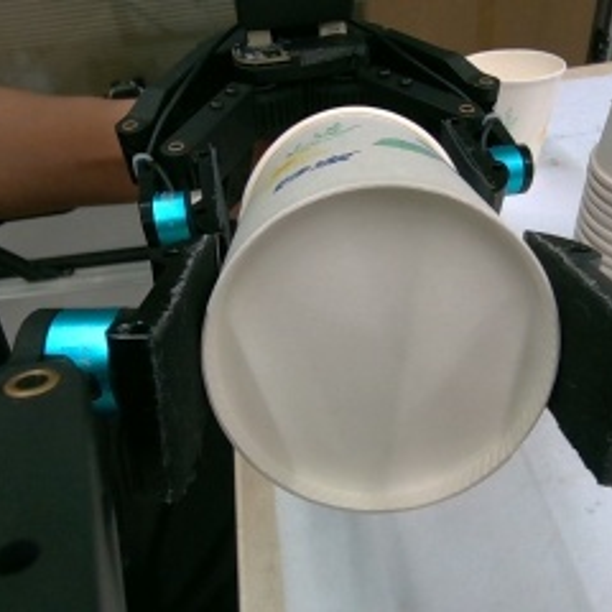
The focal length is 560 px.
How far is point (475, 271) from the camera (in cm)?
8.0
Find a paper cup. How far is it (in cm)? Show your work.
Pixel: (381, 327)
Opposite edges: (229, 440), (491, 213)
Apparent size = √((491 − 229)² + (440 − 213)²) = 347 px
Physical size ≈ 5.4 cm
Distance = focal length × physical size ÷ apparent size = 560 × 5.4 ÷ 347 = 8.7 cm
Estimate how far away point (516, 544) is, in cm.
20.6
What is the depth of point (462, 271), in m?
0.080
